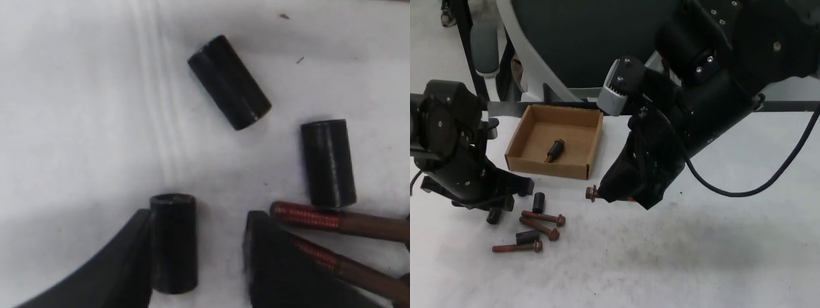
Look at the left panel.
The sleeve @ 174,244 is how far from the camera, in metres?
Roughly 0.129 metres
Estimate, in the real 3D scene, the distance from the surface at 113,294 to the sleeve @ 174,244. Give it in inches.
Roughly 2.3 inches
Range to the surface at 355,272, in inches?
Roughly 5.9 inches
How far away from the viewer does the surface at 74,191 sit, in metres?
Roughly 0.138 metres
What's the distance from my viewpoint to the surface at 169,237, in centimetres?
Roughly 12.8 centimetres
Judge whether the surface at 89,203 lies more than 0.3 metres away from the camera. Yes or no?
No
